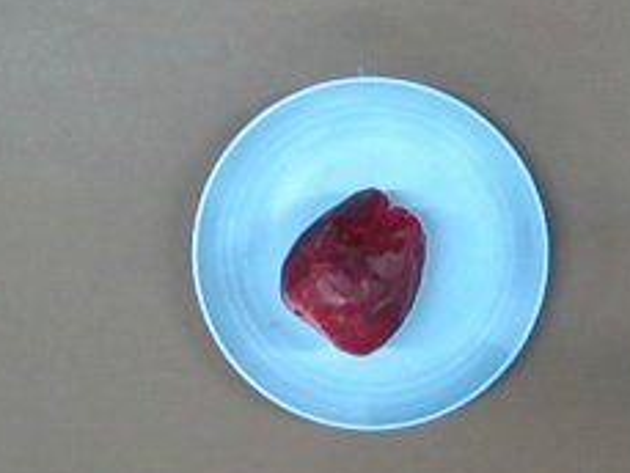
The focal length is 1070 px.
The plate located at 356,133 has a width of 0.200 m.
